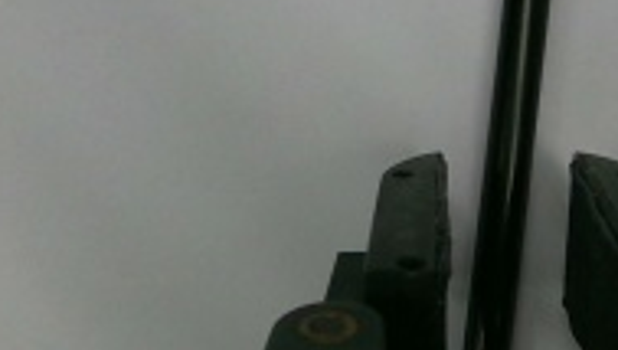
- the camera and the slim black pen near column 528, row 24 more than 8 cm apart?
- Yes.
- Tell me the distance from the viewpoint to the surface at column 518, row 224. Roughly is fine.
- About 11 cm.
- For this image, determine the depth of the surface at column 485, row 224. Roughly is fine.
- Looks like 11 cm.
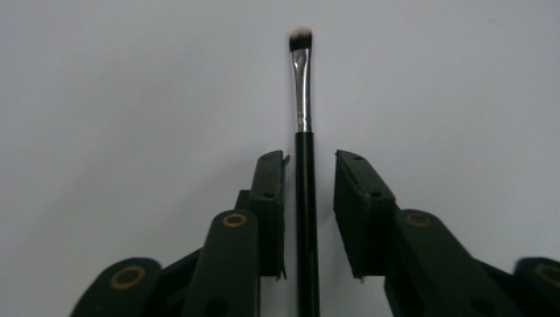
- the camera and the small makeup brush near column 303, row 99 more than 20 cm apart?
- No.
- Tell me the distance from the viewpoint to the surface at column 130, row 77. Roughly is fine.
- About 13 cm.
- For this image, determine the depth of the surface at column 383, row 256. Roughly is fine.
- Looks like 8 cm.
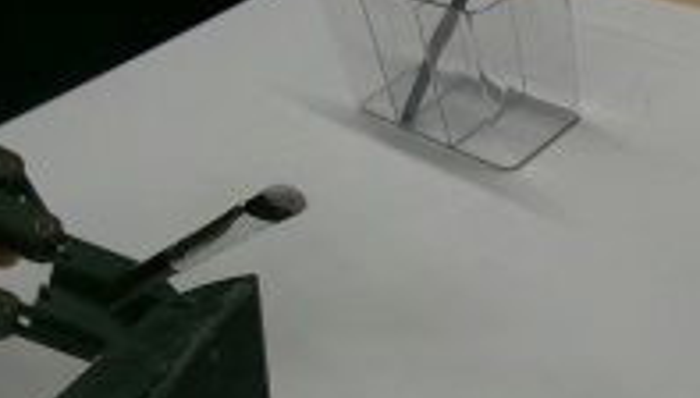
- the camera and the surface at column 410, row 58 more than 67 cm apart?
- No.
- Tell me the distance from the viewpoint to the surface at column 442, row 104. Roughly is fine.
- About 38 cm.
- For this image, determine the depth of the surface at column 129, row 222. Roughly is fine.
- Looks like 43 cm.
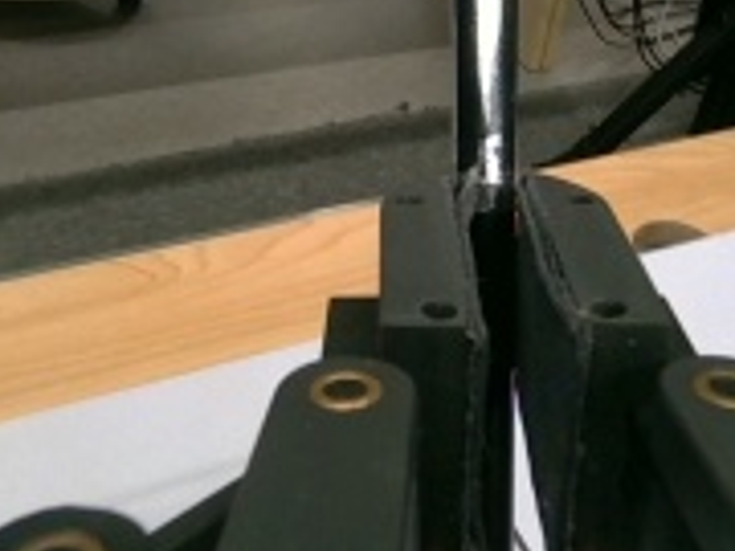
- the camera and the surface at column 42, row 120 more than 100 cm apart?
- Yes.
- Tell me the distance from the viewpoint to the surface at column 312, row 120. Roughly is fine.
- About 158 cm.
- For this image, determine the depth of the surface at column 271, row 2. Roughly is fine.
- Looks like 189 cm.
